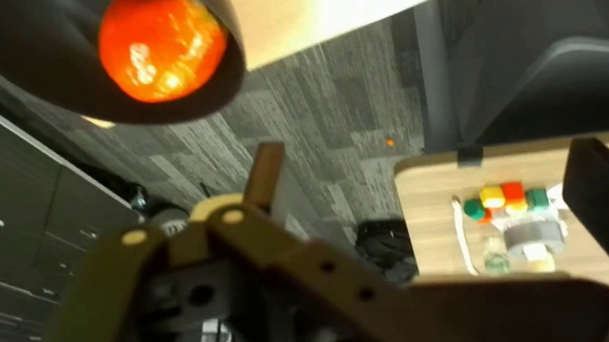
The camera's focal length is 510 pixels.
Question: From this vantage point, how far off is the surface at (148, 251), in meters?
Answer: Looks like 0.103 m.

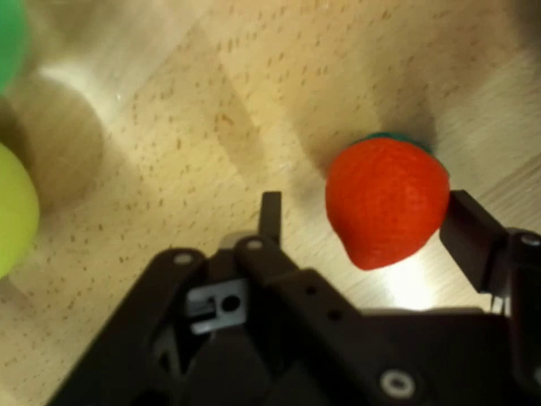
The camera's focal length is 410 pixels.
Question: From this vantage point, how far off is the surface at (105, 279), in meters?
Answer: Looks like 0.197 m.

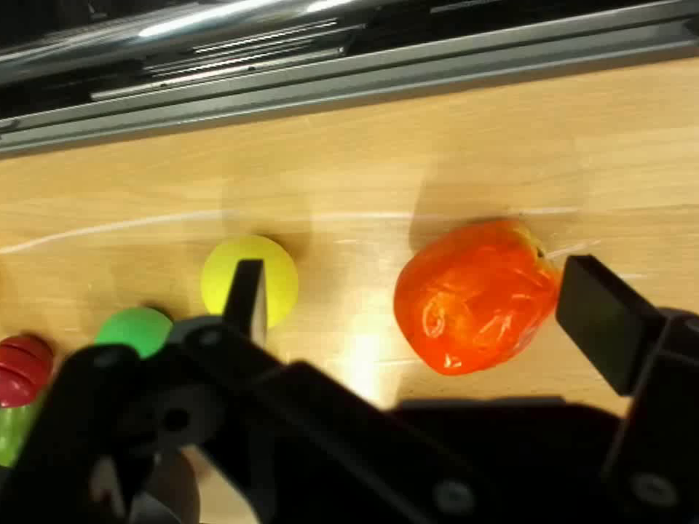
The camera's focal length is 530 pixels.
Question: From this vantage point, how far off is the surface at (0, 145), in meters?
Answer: Looks like 0.375 m.

